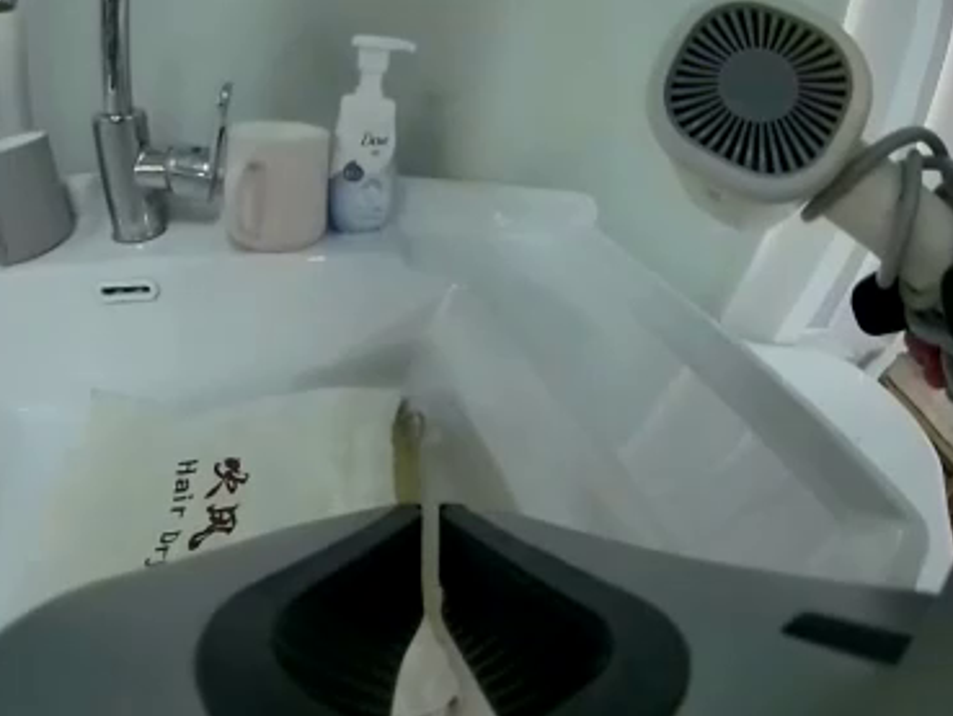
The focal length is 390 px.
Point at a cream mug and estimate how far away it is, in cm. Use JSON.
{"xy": [275, 184], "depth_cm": 26.9}
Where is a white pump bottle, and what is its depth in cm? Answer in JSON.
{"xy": [365, 140], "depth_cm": 30.3}
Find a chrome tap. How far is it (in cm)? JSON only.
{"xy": [117, 24], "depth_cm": 19.2}
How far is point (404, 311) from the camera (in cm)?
35.0
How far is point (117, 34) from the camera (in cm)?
19.7
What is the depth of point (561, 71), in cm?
49.5
